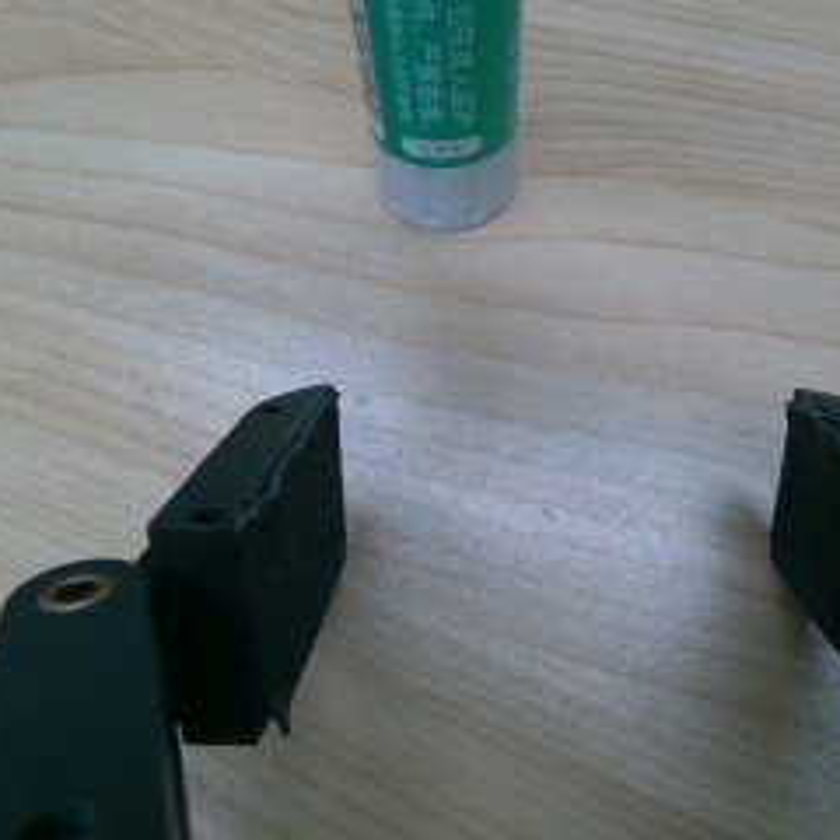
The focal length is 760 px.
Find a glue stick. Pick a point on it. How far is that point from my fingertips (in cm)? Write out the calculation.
Where the fingertips would meet: at (559, 464), depth ≈ 11.2 cm
Glue stick: at (446, 106), depth ≈ 11.2 cm
Ahead = object depth − fingertip depth = 11.2 − 11.2 = 0.0 cm
Right of the fingertips ≈ -1.7 cm
Down from the fingertips ≈ -5.3 cm
Straight-line distance = √(ahead² + right² + down²) = √(0.0² + (-1.7)² + (-5.3)²) = 5.6 cm
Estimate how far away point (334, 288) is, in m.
0.127
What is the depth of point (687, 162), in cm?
14.2
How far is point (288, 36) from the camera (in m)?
0.160
